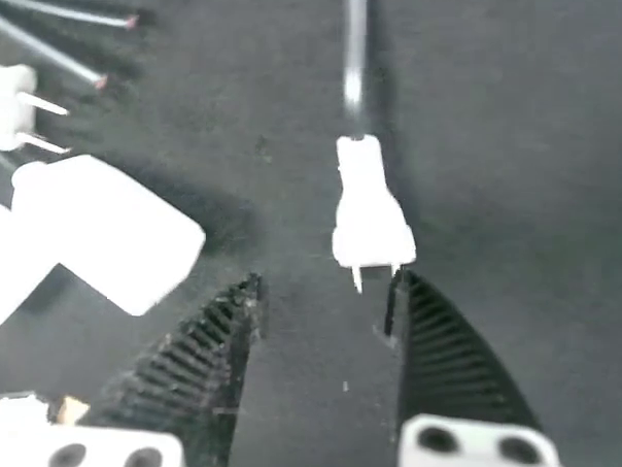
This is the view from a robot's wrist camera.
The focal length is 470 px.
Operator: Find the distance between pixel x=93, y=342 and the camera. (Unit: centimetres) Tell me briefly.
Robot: It's 19.2 cm away.
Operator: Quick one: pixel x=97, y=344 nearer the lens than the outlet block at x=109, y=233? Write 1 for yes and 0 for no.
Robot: 0
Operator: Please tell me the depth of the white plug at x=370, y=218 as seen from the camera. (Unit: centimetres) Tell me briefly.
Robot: That's 13.8 cm.
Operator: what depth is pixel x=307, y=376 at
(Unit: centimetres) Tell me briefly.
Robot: About 19.2 cm.
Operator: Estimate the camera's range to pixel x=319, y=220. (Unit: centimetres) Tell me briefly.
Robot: I'd estimate 15.2 cm.
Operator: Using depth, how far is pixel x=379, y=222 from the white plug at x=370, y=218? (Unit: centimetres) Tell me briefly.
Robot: Best guess: 0.3 cm.
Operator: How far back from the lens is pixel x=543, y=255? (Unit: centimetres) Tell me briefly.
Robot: Somewhere near 15.2 cm.
